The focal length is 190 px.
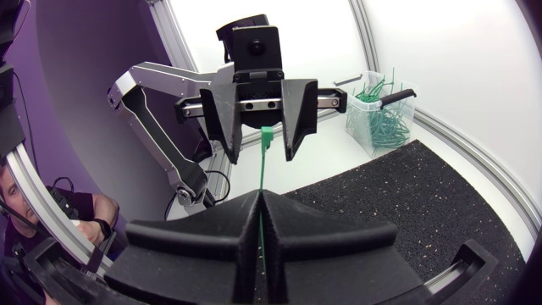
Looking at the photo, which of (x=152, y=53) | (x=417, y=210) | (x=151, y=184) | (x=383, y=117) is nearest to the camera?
(x=417, y=210)

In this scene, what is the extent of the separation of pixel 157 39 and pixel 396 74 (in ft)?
9.154

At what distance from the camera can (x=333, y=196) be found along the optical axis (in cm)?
40.5

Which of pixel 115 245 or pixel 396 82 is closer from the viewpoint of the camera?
pixel 396 82

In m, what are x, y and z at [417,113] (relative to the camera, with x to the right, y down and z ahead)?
(0.520, -0.098, 0.492)

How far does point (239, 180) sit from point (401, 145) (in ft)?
1.684

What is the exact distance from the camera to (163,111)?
1854 millimetres

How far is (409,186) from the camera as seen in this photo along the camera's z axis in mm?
325

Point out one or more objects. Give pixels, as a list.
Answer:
- transparent bin (384, 112)

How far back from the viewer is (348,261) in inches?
1.46

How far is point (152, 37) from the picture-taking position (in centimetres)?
202.8

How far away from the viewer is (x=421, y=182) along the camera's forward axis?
31.6cm

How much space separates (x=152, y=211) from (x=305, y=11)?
1.798 meters

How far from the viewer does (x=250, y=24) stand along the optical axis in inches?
7.86

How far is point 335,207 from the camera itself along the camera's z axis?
0.377 m

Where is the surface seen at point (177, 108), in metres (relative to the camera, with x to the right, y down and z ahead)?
(-0.083, -0.033, 0.171)

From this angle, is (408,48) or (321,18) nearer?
(408,48)

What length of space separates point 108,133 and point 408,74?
6.173ft
